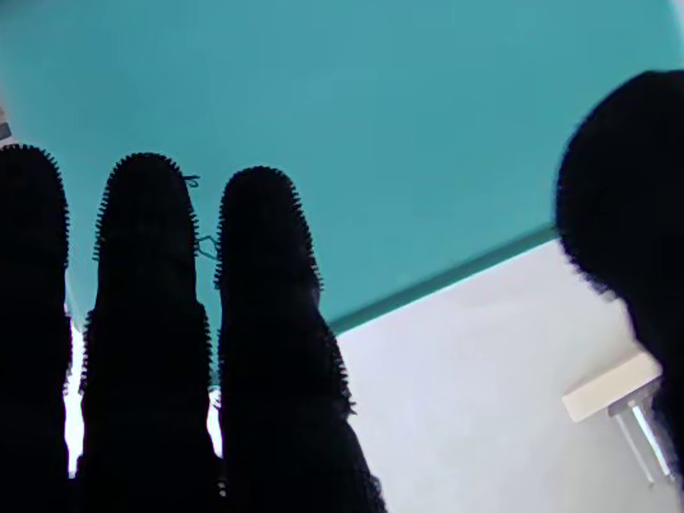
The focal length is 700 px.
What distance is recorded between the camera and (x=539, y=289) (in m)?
0.74

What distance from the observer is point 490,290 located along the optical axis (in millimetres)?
720

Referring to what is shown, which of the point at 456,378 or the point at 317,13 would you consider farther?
the point at 456,378

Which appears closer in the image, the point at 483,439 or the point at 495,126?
the point at 495,126

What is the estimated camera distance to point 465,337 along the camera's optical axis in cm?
70.8

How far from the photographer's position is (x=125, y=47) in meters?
0.21

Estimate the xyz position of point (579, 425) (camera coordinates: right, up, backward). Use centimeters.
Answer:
(21.0, -15.4, -74.8)

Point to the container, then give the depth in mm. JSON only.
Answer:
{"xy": [347, 50], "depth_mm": 224}

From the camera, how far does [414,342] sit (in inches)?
27.11

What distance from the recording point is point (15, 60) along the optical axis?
0.21m

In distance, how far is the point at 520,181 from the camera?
0.24 m

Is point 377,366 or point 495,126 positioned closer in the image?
point 495,126

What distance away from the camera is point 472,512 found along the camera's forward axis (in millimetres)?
705

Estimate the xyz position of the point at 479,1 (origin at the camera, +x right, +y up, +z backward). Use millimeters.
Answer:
(42, 82, -237)

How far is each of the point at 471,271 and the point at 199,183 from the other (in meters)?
0.09

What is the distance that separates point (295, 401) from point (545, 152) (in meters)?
0.17
